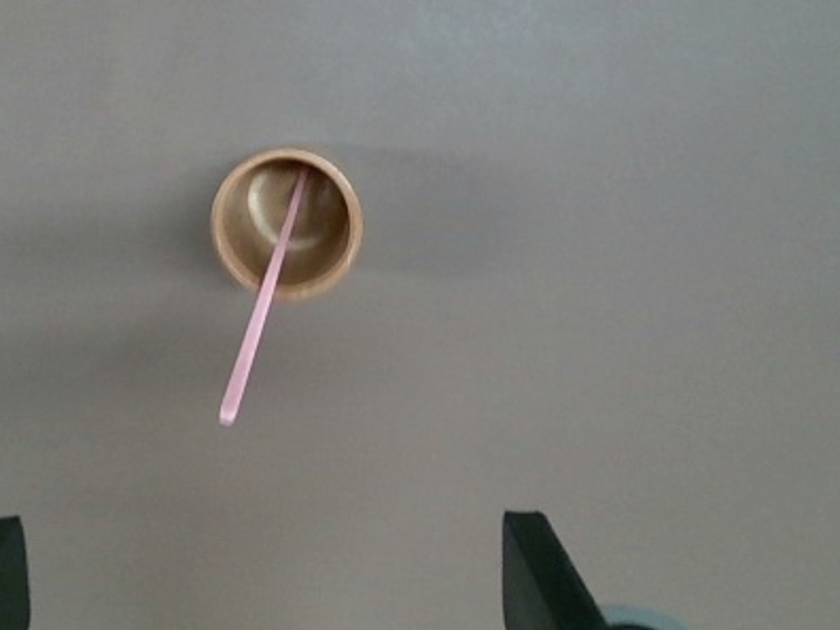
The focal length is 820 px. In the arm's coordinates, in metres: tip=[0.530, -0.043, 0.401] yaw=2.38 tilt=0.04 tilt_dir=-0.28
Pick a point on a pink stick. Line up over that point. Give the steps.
Pink stick: pixel (278, 257)
Going straight down, the gripper lands at: (315, 248)
Error right in the image: about -0.019 m
Error up in the image: about 0.005 m
Image right, in the arm's axes = (cos(yaw), sin(yaw)) = (cos(2.38), sin(2.38)) = (-0.724, 0.690)
Image up, in the arm's axes = (-sin(yaw), cos(yaw)) = (-0.690, -0.724)
Move = error right * image right + error up * image up = -0.019 * (-0.724, 0.690) + 0.005 * (-0.690, -0.724) = (0.010, -0.017) m
New position = tip + move = (0.530, -0.043) + (0.010, -0.017) = (0.540, -0.060) m
Length of the move = sqrt(0.010^2 + (-0.017)^2) = 0.01972 m
Lined up before the move (within 0.02 m)? 0.01972 < 0.02, so yes
